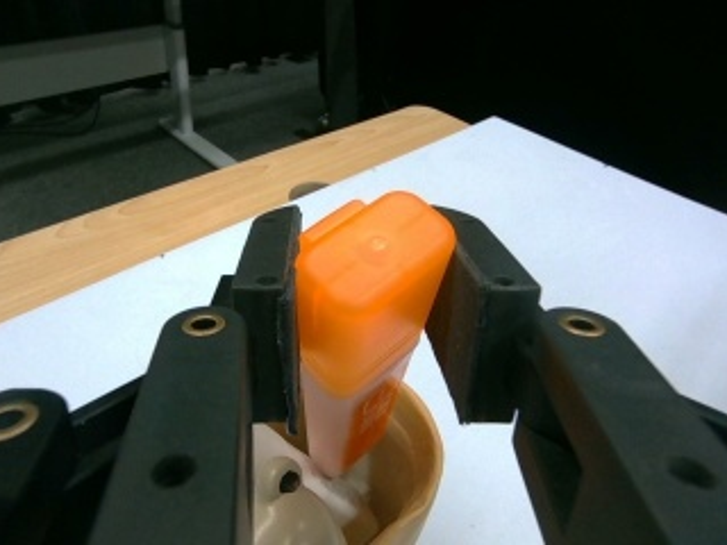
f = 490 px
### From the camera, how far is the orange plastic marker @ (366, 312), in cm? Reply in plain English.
From the lens, the orange plastic marker @ (366, 312) is about 8 cm away.

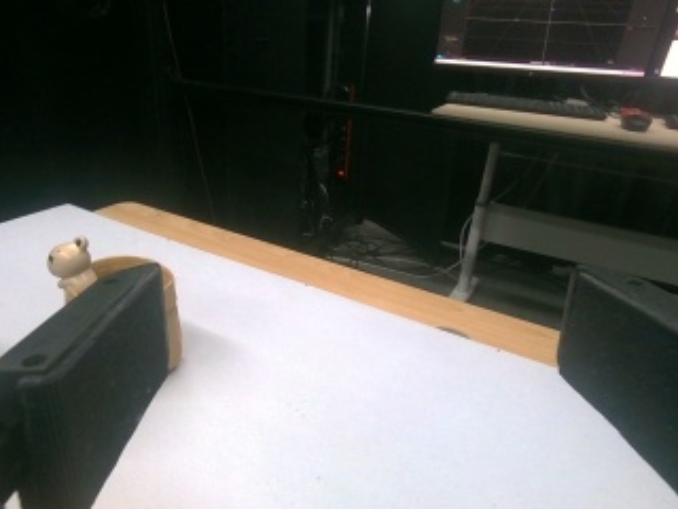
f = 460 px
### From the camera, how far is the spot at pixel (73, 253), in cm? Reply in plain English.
From the lens, the spot at pixel (73, 253) is about 30 cm away.

